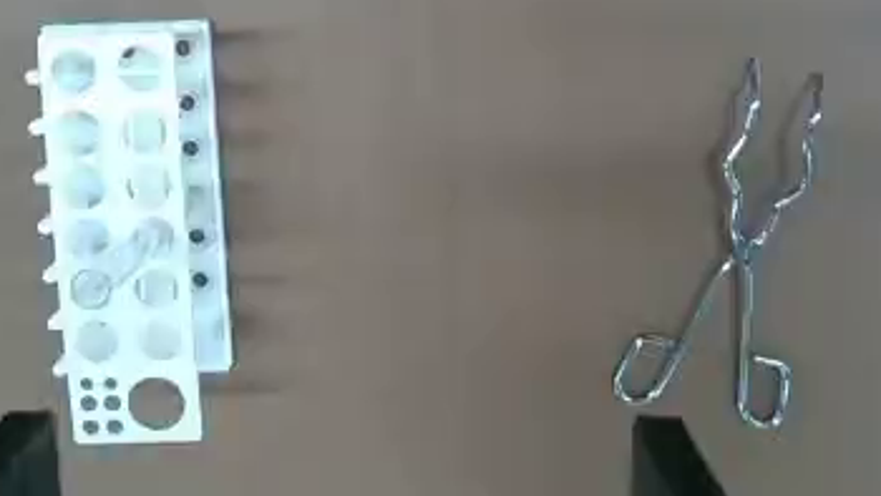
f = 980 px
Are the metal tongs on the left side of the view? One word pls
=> Right
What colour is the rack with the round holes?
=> White
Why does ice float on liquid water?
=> Ice is less dense than liquid water because its molecules sit in a more open structure.
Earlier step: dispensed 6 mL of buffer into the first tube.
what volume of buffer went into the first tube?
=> 6 mL
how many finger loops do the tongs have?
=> Two
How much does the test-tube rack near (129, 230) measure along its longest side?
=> Approximately 22.3 cm
